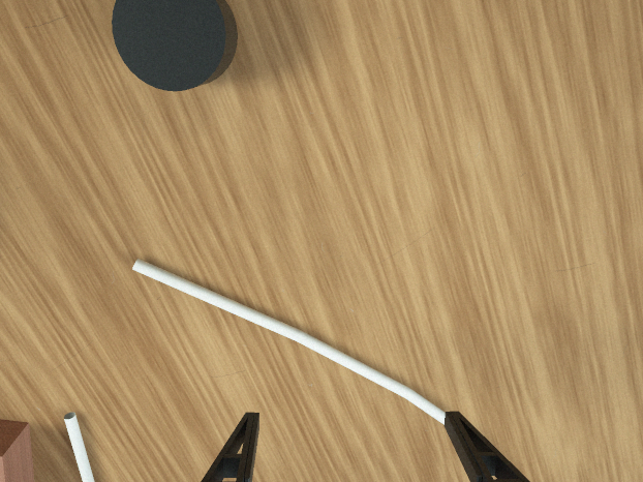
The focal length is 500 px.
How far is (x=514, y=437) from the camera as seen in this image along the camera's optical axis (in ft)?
0.787

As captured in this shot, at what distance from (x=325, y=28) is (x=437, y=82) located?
0.145 feet

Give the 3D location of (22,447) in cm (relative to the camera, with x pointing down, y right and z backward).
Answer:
(9.7, -14.1, -23.5)

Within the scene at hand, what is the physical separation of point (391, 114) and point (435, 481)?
181 mm

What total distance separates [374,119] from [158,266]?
0.106m

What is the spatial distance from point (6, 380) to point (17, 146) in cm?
11.1

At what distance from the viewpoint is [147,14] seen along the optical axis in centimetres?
15.3

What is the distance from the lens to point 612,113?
7.32 inches

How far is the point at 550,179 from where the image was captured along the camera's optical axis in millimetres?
195

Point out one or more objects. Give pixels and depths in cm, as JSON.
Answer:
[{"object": "cap", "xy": [174, 29], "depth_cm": 15.5}]

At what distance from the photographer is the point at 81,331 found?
8.67 inches

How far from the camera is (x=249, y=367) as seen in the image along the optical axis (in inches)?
8.92

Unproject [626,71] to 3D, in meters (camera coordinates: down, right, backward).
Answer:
(-0.060, 0.108, -0.181)

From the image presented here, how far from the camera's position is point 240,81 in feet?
0.598

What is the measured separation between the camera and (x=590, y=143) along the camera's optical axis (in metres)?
0.190
